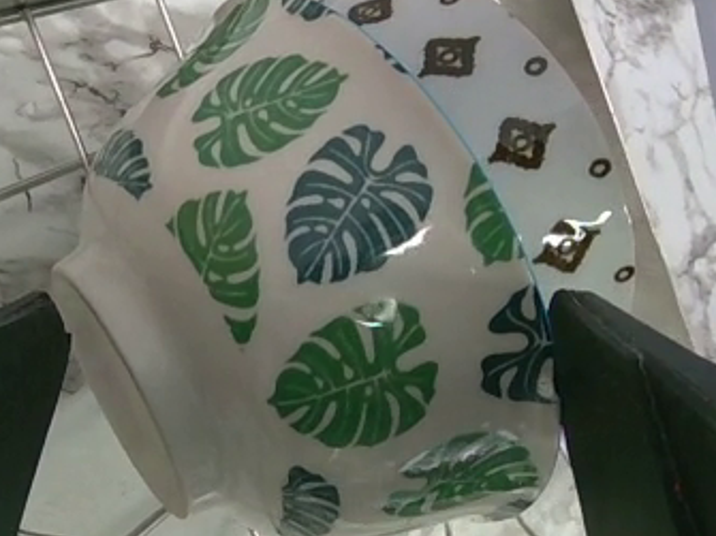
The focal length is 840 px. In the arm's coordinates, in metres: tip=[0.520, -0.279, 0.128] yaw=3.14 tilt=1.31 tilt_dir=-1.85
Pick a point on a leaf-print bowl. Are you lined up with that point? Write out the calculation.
Leaf-print bowl: pixel (296, 287)
Spot straight below the gripper: (302, 301)
Offset right in the picture: about -0.011 m
Offset up in the picture: about -0.001 m
Picture right, in the arm's axes = (cos(yaw), sin(yaw)) = (cos(3.14), sin(3.14)) = (-1.000, 0.002)
Picture up, in the arm's axes = (-sin(yaw), cos(yaw)) = (-0.002, -1.000)
Move = offset right * picture right + offset up * picture up = -0.011 * (-1.000, 0.002) + (-0.001) * (-0.002, -1.000) = (0.011, 0.001) m
Target = tip + move = (0.520, -0.279) + (0.011, 0.001) = (0.531, -0.278) m
Length of the move = sqrt(0.011^2 + 0.001^2) = 0.011 m
Lined up (within 0.02 m)? 0.011 < 0.02, so yes
